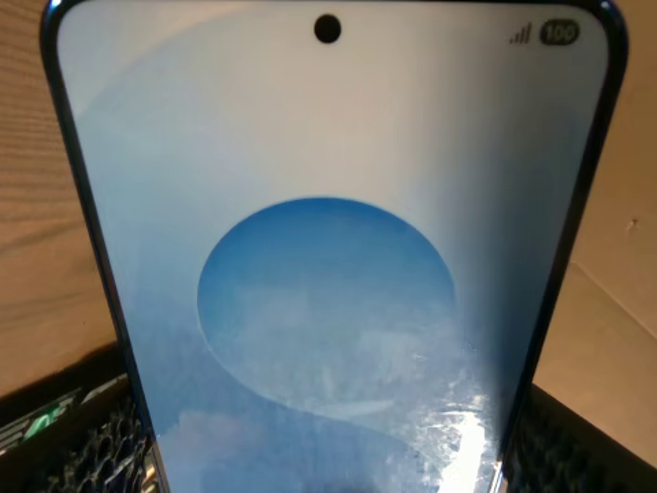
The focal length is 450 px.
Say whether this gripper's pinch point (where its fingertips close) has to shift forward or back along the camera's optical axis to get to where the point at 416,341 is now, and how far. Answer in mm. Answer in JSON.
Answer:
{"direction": "back", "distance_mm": 19}

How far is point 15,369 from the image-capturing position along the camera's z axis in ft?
1.046

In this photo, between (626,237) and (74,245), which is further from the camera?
(626,237)

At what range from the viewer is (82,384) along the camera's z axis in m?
0.402

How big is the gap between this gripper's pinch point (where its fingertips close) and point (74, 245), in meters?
0.221

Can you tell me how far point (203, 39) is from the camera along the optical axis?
0.057 metres

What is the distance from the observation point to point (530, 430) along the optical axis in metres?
0.082

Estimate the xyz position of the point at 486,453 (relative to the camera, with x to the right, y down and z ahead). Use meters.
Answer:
(0.031, 0.040, 0.086)

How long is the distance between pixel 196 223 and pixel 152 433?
45 mm

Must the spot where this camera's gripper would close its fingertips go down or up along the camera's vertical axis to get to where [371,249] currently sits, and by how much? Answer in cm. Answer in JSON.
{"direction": "up", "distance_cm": 3.3}

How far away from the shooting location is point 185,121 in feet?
0.202

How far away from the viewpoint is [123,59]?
0.059 metres

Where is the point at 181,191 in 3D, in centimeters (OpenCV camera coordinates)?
(-2.2, -0.8, 6.6)

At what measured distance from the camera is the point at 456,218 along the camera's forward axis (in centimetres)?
6.6

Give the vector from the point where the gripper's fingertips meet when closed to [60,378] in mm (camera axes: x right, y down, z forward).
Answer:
(-233, 81, 290)

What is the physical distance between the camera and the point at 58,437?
6.6 cm

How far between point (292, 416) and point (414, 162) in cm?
5.1

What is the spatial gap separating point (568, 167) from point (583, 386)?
950 millimetres

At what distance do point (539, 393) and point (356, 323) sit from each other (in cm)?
3.9

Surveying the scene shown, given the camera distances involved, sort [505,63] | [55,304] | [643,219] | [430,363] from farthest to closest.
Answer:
1. [643,219]
2. [55,304]
3. [430,363]
4. [505,63]

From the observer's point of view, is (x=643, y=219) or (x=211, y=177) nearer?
(x=211, y=177)

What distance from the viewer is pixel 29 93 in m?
0.162

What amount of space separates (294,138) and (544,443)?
2.63 inches

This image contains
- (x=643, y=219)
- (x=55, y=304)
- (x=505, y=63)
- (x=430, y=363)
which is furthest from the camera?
(x=643, y=219)

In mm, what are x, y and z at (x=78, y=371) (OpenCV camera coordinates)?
(-226, 113, 401)

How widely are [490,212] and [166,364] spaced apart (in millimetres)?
60

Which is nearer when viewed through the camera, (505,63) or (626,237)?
(505,63)
